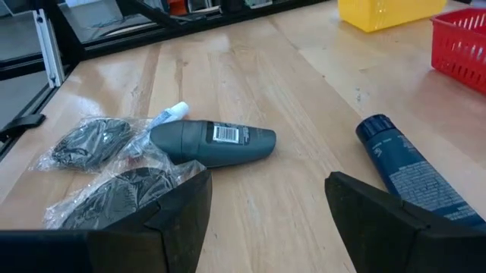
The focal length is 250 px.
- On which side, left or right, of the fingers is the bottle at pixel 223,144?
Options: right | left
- left
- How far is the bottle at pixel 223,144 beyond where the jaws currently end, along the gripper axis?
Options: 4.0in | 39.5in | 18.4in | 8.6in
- 4.0in
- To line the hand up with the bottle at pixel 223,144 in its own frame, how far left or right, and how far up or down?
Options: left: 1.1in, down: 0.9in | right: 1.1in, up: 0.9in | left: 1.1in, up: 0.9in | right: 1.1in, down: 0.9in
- left: 1.1in, down: 0.9in
